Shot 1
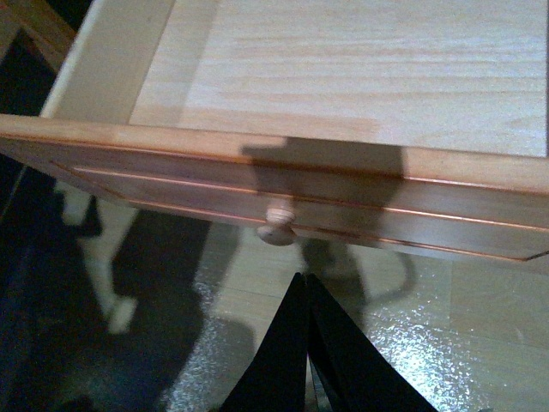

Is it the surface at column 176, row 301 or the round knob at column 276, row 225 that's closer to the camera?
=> The round knob at column 276, row 225.
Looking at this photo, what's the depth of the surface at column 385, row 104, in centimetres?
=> About 25.8 cm.
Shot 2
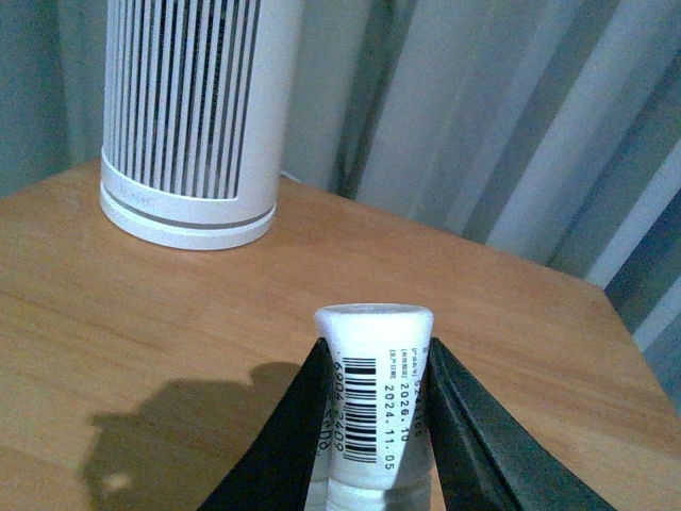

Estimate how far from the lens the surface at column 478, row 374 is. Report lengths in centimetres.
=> About 26.4 cm.
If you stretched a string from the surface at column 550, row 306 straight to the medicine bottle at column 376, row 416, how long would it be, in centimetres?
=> About 32.4 cm.
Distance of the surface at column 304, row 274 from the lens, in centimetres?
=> About 30.5 cm.
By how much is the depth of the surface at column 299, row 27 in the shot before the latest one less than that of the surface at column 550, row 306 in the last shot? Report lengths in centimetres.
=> 6.1 cm.
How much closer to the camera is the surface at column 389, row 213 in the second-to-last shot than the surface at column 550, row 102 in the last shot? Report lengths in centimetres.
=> 23.7 cm.
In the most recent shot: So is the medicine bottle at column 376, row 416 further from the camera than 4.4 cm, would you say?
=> Yes.
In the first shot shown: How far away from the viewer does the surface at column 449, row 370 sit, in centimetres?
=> About 49.8 cm.
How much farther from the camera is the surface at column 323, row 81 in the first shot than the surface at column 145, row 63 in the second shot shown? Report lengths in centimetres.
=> 4.2 cm.
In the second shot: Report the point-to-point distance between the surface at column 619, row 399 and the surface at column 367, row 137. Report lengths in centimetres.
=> About 34.2 cm.
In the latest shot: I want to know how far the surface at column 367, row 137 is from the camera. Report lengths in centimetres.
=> About 47.7 cm.
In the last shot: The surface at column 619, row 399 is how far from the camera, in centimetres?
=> About 28.0 cm.
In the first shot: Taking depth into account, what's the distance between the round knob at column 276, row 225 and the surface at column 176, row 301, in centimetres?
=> About 44.5 cm.
